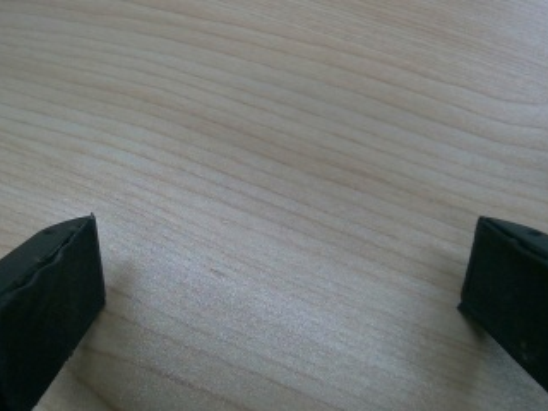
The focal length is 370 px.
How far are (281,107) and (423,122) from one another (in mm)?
47

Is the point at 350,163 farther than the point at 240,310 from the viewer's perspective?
Yes

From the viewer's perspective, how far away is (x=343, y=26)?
14.4 centimetres

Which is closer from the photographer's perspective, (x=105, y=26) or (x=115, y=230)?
(x=115, y=230)

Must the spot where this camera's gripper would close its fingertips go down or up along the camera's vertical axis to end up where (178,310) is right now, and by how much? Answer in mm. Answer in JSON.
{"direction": "down", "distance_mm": 20}

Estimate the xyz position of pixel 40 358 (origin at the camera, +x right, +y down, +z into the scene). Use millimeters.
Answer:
(-40, 26, 61)

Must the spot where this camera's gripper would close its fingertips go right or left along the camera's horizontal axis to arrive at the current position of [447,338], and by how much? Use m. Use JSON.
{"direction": "right", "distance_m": 0.041}

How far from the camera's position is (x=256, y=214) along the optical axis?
0.107 m

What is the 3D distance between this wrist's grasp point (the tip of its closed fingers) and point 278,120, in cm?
3.5

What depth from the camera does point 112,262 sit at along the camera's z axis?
0.098m

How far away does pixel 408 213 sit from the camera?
0.358 feet

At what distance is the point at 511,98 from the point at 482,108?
0.039 ft

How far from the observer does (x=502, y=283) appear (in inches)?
3.01

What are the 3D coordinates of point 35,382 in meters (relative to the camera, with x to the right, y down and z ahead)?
(-0.040, 0.030, 0.060)

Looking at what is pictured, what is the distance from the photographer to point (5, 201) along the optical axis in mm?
104

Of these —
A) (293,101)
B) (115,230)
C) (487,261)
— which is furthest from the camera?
(293,101)

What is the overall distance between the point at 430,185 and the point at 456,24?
0.076m

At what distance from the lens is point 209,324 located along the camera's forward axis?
0.093 meters

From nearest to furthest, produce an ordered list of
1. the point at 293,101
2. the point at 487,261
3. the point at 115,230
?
1. the point at 487,261
2. the point at 115,230
3. the point at 293,101

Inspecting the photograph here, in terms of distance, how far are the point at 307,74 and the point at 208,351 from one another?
9.6 cm

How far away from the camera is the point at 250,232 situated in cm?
10.4

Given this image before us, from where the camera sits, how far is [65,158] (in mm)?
112

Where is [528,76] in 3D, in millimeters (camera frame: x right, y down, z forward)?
(89, -45, 136)

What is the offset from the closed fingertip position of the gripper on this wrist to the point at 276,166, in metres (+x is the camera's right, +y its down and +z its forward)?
(-0.001, -0.018, 0.002)

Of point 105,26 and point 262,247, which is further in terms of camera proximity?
point 105,26

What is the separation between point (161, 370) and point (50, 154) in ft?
0.245
